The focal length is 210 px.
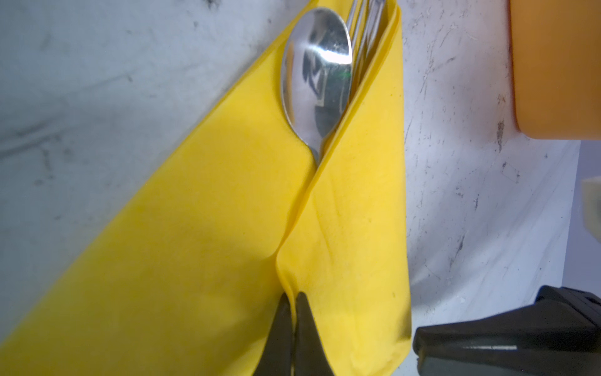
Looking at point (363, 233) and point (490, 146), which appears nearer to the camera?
point (363, 233)

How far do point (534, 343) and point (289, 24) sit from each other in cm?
18.6

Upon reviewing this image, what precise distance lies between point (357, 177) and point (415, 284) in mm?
104

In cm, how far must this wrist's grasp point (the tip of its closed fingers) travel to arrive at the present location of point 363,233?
4.8

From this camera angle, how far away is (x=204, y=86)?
75mm

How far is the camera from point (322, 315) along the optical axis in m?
0.103

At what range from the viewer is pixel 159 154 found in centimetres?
7.0

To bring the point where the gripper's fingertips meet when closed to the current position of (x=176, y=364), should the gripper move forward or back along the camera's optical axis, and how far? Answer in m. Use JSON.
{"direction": "back", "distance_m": 0.018}

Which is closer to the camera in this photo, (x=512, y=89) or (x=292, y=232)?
(x=292, y=232)

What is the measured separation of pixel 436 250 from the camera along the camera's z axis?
16.3 cm

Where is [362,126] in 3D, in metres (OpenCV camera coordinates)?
(0.032, -0.026, 0.101)

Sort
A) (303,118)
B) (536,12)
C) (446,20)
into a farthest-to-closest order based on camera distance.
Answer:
(536,12) → (446,20) → (303,118)

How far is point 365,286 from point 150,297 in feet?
0.315

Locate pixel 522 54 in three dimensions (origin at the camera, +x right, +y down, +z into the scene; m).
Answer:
(0.198, -0.106, 0.184)

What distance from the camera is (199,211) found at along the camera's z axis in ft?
0.246

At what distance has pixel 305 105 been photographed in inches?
3.30

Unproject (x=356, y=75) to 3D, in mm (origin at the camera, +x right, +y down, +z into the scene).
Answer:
(29, -49, 101)

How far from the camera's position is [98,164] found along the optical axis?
0.207 ft

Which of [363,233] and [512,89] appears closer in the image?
[363,233]

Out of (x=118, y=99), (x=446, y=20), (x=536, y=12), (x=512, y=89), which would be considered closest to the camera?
(x=118, y=99)

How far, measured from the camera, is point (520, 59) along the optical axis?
18.6 cm

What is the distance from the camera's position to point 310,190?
9.5 centimetres

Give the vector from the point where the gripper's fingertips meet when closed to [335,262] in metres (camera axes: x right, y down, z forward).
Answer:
(0.020, -0.016, 0.009)

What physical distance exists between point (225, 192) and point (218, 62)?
0.144ft

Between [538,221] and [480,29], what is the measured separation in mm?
274

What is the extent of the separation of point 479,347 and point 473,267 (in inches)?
4.25

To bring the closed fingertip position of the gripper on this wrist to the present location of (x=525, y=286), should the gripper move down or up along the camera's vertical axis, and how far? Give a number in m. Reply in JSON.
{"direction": "down", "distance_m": 0.077}
